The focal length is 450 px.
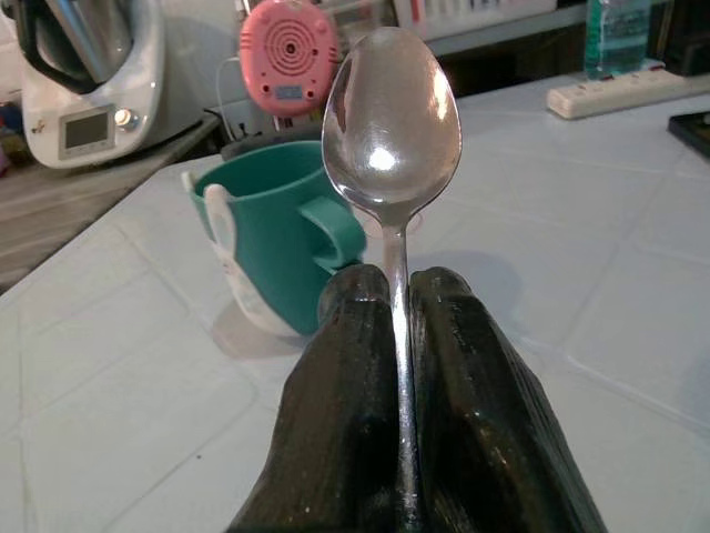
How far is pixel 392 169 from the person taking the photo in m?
0.12

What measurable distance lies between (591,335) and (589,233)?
9.3cm

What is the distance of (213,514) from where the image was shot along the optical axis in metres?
0.17

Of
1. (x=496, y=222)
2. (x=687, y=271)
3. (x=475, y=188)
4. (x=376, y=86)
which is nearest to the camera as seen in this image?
(x=376, y=86)

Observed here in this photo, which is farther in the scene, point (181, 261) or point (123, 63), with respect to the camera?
point (123, 63)

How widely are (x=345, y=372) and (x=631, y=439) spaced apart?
15.1 centimetres

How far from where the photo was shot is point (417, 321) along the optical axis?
8.1 cm

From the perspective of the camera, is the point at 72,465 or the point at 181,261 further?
the point at 181,261

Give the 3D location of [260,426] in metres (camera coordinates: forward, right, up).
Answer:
(0.202, -0.043, -0.074)

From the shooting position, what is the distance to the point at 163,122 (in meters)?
0.75

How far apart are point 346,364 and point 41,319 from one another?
369 millimetres

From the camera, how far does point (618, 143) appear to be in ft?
1.25

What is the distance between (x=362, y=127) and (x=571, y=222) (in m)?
0.22

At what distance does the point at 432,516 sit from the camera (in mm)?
66

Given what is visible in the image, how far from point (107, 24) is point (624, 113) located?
0.77m

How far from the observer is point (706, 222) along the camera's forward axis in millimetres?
259

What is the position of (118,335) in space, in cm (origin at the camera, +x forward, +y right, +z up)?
(29.5, -15.6, -4.9)

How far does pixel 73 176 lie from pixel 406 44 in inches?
31.51

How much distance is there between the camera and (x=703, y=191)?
288 millimetres

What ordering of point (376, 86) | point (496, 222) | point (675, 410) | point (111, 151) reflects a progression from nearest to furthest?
point (376, 86)
point (675, 410)
point (496, 222)
point (111, 151)

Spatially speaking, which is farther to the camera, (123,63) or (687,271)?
(123,63)

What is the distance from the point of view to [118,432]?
220mm

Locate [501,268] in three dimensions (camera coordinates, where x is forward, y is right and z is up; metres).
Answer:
(0.265, 0.087, -0.004)
